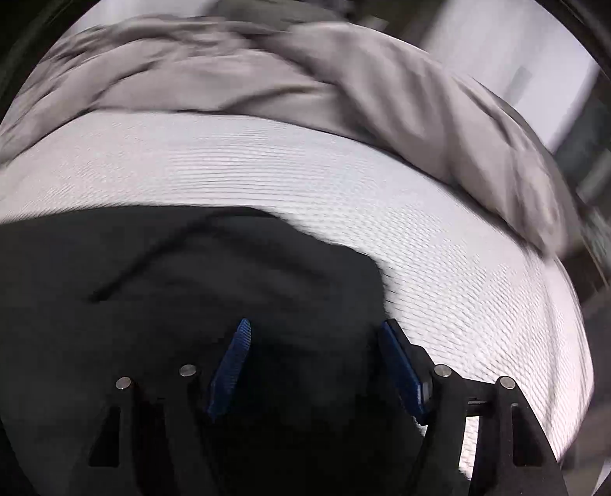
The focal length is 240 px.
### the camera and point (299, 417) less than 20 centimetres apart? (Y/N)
Y.

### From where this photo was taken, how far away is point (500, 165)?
~30.0 centimetres.

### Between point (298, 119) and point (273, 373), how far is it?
~42.2 centimetres.

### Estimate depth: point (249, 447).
~7.7 centimetres.

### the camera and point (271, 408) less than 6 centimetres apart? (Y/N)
N.

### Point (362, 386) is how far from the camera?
~10.9 centimetres.

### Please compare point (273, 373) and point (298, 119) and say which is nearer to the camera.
Point (273, 373).

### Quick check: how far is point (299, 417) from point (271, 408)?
~1.4 centimetres.

